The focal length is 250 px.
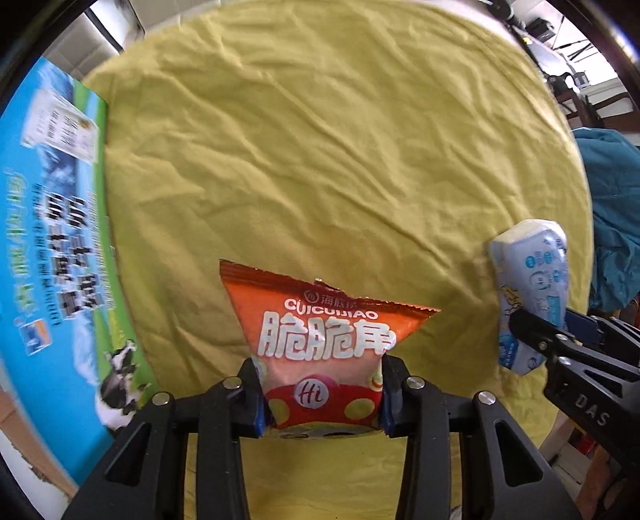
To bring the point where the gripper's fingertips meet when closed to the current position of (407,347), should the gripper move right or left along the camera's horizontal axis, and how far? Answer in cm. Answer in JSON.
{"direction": "right", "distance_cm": 5.8}

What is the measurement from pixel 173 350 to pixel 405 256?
0.539 ft

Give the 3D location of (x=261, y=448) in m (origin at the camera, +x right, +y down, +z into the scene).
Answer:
(-0.046, 0.138, 0.152)

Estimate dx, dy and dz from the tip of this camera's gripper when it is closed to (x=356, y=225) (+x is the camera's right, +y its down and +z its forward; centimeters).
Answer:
(2.1, -6.2, 1.1)

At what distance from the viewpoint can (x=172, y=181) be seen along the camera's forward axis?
0.125m

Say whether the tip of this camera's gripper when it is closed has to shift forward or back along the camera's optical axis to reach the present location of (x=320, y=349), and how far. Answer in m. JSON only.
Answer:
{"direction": "back", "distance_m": 0.053}

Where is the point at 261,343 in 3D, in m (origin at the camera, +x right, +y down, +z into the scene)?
(-0.020, 0.024, 0.077)

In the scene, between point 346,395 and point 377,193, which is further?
point 377,193

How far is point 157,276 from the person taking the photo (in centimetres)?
13.2

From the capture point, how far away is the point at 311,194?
137mm

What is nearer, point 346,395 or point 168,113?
point 346,395

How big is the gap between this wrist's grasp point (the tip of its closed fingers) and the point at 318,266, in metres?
0.040

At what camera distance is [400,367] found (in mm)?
88

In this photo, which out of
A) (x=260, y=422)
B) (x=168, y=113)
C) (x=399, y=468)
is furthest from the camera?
(x=399, y=468)

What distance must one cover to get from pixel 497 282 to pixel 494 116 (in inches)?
5.43

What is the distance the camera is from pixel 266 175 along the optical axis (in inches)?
5.25

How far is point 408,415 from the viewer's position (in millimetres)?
66

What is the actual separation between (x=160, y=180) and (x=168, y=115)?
0.048 m

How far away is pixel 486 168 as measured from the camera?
0.142m

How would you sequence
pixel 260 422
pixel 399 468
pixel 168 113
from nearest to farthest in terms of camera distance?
pixel 260 422 < pixel 168 113 < pixel 399 468

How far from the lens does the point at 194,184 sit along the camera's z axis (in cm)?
12.8

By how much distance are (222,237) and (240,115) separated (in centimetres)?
7.9

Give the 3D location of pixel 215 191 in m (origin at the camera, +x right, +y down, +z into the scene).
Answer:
(-0.063, -0.048, 0.131)

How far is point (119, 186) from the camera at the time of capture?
11.9 centimetres

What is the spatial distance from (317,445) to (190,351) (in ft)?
0.388

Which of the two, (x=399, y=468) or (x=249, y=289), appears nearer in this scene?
(x=249, y=289)

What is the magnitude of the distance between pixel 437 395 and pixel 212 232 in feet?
0.455
